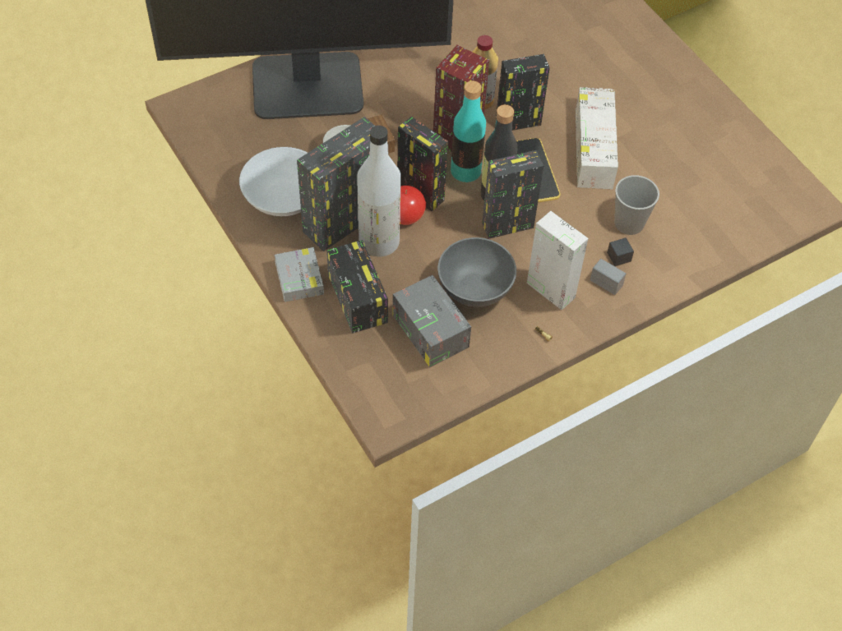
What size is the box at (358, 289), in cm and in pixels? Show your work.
Real size ≈ 15.6 cm
Endpoints: (341, 246), (374, 326)
Size in pixels = √((374 − 341)² + (326 − 246)²) = 87 px
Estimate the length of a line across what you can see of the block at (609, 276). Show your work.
Real size ≈ 6.2 cm
Endpoints: (593, 267), (622, 285)
Size in pixels = √((622 − 593)² + (285 − 267)²) = 34 px
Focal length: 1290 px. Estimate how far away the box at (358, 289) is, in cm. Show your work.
Depth = focal length × real size / size in pixels = 1290 × 15.6 / 87 = 231.3 cm
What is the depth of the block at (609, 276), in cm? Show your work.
Depth = focal length × real size / size in pixels = 1290 × 6.2 / 34 = 235.2 cm
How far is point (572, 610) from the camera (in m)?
2.77
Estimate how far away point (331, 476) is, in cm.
293.5
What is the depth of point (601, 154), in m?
2.46
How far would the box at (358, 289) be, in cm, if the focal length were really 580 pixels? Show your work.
Depth = focal length × real size / size in pixels = 580 × 15.6 / 87 = 104.0 cm
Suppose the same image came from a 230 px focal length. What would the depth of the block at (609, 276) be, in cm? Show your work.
Depth = focal length × real size / size in pixels = 230 × 6.2 / 34 = 41.9 cm
